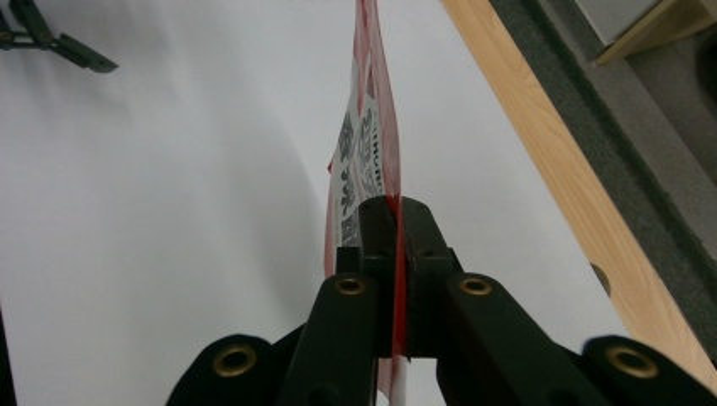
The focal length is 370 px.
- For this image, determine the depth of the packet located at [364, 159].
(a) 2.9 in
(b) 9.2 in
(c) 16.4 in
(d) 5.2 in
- (d) 5.2 in
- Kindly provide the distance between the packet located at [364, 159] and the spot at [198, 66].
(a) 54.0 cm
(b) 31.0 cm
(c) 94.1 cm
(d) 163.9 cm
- (b) 31.0 cm
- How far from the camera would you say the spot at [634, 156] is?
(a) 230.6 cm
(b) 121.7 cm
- (b) 121.7 cm
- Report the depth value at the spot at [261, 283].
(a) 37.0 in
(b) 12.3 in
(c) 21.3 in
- (b) 12.3 in
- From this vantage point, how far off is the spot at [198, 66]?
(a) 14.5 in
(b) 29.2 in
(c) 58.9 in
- (a) 14.5 in
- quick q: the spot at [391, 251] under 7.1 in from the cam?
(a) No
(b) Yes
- (b) Yes
